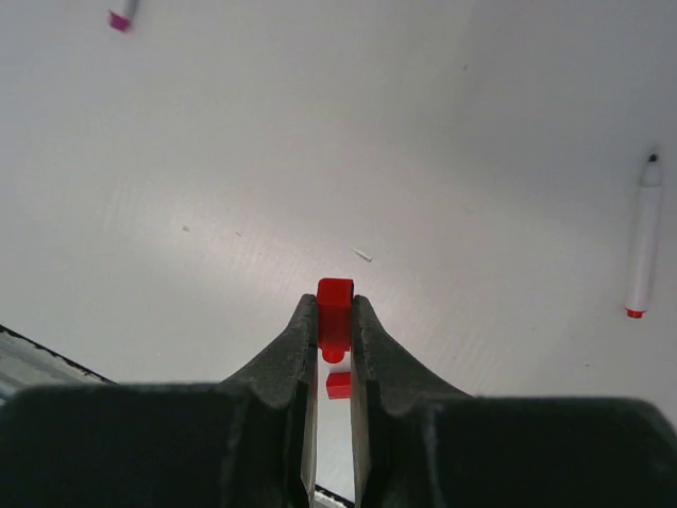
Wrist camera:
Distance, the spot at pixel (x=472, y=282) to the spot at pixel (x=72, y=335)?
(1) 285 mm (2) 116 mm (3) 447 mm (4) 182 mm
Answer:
(1) 285 mm
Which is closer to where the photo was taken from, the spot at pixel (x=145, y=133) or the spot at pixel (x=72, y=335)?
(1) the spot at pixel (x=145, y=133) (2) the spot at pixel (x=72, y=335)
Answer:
(1) the spot at pixel (x=145, y=133)
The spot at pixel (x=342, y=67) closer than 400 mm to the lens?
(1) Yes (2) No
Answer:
(1) Yes
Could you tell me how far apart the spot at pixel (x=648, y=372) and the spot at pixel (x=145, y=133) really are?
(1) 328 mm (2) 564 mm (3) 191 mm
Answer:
(1) 328 mm
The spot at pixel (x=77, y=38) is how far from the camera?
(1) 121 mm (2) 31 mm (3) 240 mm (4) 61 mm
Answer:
(3) 240 mm
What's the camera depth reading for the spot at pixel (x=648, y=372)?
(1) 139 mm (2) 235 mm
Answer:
(2) 235 mm
